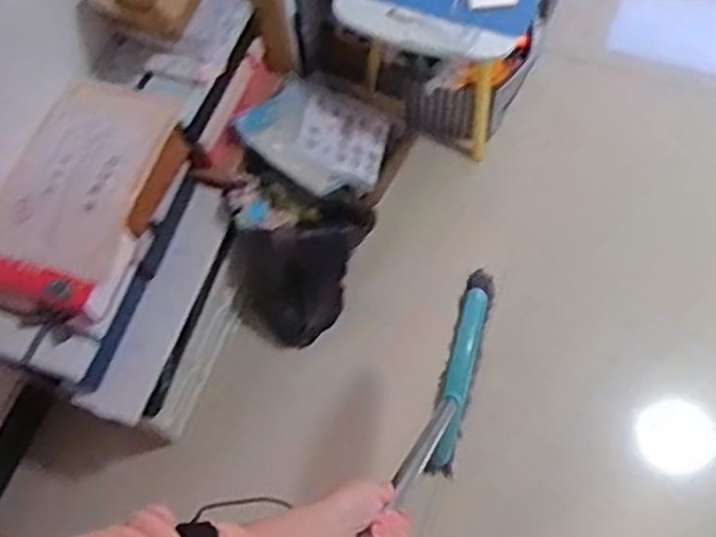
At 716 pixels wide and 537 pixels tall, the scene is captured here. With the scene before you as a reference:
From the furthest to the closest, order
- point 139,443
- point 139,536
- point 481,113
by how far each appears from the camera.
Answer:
point 481,113
point 139,443
point 139,536

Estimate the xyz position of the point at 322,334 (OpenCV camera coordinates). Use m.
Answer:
(-0.074, 0.139, 1.567)

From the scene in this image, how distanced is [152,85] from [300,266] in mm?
423

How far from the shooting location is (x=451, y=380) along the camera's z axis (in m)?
1.070

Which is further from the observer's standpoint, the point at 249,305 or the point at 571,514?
the point at 571,514

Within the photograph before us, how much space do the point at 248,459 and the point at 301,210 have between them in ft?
1.750

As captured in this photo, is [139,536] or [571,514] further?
[571,514]

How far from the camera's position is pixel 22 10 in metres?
1.123

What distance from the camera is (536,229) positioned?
5.744ft

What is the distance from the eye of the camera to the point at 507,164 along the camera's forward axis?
5.741ft

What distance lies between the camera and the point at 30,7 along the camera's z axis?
1.135m

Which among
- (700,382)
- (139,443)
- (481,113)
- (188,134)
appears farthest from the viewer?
(700,382)

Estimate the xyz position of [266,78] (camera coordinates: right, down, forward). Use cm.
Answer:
(-18.9, -39.4, 153.6)

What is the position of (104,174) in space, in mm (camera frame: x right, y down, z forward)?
(-406, -151, 1190)

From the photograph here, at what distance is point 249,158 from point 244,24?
249 millimetres

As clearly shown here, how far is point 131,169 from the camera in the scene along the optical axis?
46.72 inches

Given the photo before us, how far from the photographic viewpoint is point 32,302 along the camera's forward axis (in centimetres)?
120.6

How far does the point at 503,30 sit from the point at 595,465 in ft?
3.668

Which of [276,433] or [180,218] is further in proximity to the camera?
[276,433]

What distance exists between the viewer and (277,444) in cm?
155.2

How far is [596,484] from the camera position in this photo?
1857 mm

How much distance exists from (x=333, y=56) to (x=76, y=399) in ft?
2.963

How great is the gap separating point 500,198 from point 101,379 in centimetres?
95.9
